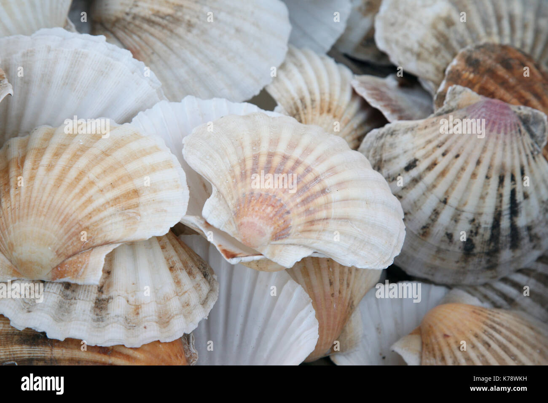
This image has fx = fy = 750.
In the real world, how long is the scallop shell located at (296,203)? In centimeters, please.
about 11 cm
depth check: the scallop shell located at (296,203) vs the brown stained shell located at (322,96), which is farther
the brown stained shell
